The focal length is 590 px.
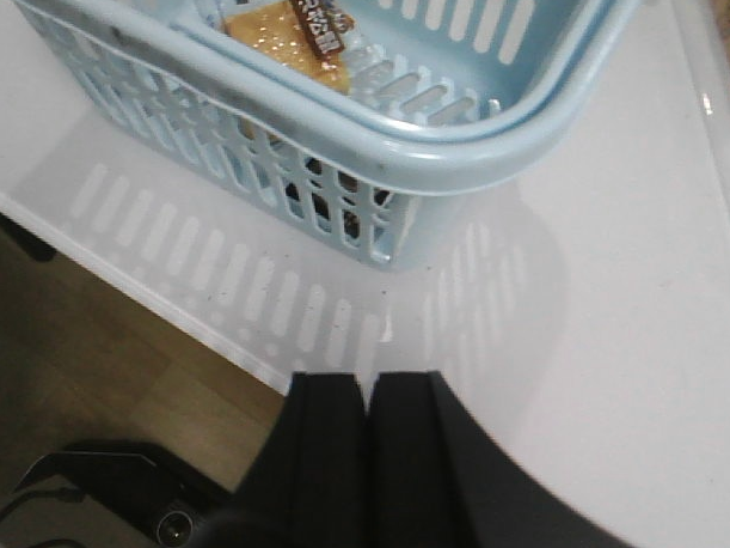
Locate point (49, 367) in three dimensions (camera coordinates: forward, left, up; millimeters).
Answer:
(1162, 619, -184)

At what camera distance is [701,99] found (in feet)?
1.418

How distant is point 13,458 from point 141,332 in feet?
1.030

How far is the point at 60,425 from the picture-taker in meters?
1.124

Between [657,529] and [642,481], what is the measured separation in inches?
0.98

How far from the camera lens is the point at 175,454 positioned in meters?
1.113

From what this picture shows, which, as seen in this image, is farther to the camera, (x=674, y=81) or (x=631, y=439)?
(x=674, y=81)

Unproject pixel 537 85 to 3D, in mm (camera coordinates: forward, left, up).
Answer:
(204, -59, 65)

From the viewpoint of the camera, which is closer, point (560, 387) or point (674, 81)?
point (560, 387)

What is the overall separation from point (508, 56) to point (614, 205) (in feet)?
0.402

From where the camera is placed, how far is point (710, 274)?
0.383 meters

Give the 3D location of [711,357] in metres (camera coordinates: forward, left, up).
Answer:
(0.363, -0.209, -0.050)

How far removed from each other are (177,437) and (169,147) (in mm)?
872

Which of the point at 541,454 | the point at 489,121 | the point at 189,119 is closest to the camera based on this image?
the point at 489,121

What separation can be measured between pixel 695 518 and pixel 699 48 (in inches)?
13.18

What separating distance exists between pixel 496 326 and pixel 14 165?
33.6 centimetres

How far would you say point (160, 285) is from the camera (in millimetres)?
370

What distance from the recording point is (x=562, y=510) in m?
0.076

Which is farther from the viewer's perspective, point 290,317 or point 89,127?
point 89,127

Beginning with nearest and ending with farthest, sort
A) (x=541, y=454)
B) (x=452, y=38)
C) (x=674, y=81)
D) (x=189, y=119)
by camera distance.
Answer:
1. (x=189, y=119)
2. (x=541, y=454)
3. (x=452, y=38)
4. (x=674, y=81)

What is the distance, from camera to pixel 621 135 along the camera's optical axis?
0.420 metres

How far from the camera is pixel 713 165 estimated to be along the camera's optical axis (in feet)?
1.354

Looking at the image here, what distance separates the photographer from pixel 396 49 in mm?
430
